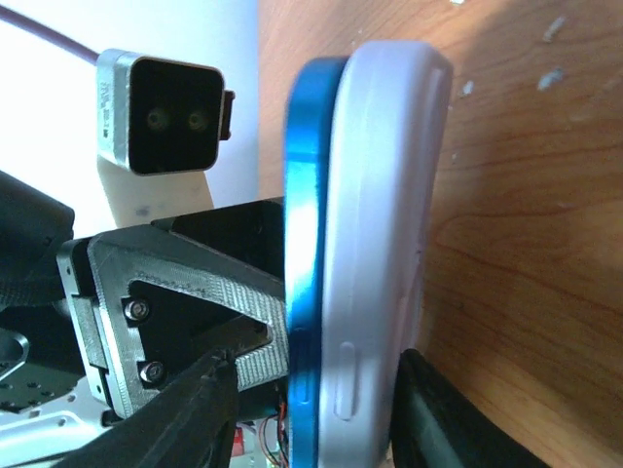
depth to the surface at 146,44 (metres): 0.564
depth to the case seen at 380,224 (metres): 0.063
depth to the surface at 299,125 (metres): 0.064
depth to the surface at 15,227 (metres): 0.169
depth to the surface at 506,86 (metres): 0.103
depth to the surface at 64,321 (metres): 0.221
